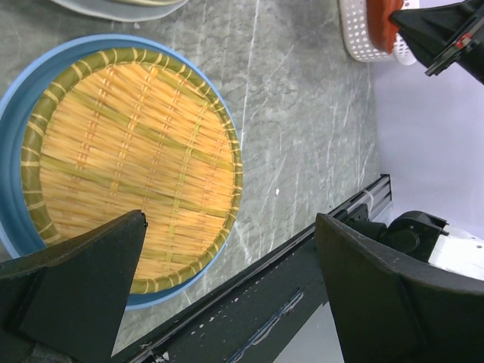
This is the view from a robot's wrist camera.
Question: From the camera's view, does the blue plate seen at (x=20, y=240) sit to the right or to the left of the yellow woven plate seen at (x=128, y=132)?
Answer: Left

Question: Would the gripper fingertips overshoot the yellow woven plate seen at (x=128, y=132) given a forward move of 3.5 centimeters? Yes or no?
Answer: No

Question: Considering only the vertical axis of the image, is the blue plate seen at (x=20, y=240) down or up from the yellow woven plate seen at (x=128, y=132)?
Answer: Down

